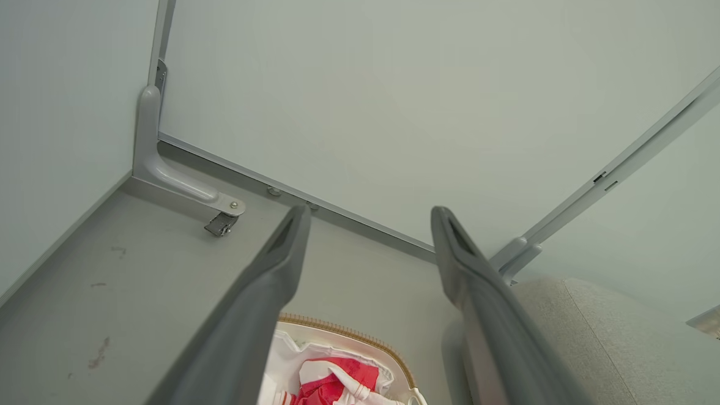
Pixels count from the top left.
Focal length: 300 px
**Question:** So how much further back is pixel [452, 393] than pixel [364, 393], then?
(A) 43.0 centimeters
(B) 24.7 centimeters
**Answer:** B

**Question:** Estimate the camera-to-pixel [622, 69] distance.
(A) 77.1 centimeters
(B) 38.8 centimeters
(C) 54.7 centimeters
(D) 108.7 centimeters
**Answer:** C

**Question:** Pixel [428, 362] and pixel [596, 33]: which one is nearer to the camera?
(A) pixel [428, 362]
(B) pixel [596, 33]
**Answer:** B

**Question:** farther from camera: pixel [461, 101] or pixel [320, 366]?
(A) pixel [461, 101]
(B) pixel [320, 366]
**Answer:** A

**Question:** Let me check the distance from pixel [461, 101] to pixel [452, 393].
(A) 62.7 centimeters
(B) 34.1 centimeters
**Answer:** A

